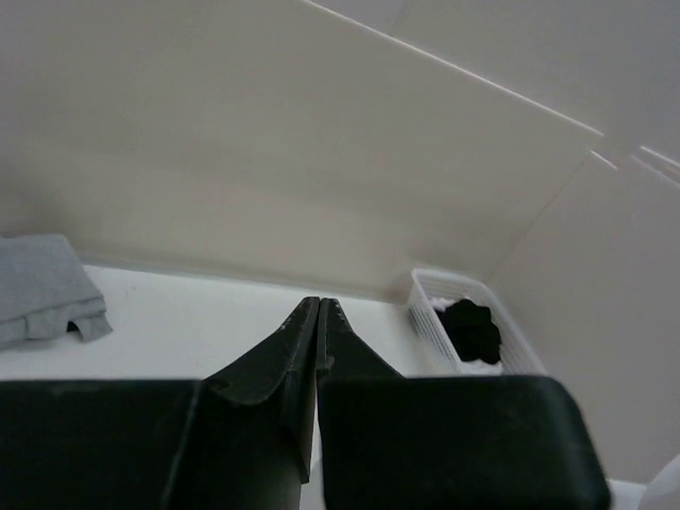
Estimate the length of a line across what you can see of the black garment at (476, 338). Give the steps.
Physical size ≈ 16.0 cm
Endpoints: (458, 302), (489, 364)
Size in the image = √((489 - 458)² + (364 - 302)²) = 69 px
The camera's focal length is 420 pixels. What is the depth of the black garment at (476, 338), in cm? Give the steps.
Distance from the camera = focal length × physical size / size in the image = 420 × 16.0 / 69 = 97.4 cm
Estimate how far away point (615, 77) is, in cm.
78.3
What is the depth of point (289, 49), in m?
0.628
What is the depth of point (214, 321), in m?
0.783
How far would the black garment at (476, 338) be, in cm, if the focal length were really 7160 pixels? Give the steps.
Distance from the camera = focal length × physical size / size in the image = 7160 × 16.0 / 69 = 1660.3 cm
